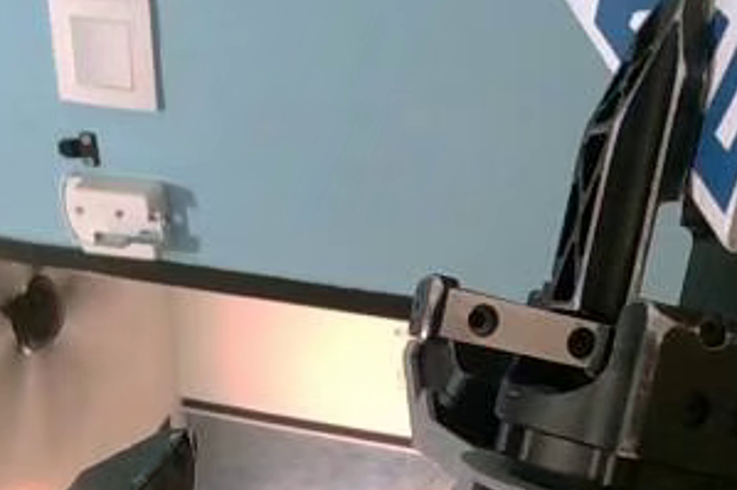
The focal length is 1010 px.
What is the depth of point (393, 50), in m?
0.702
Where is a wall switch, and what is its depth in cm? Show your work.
Location: (119, 215)
Endpoints: (65, 212), (168, 221)
Size in pixels = √((168 − 65)² + (221 − 212)²) = 103 px
Actual size ≈ 8.7 cm
Distance = focal length × actual size / size in pixels = 1010 × 8.7 / 103 = 85.3 cm
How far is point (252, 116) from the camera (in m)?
0.748
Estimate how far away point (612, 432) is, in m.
0.168
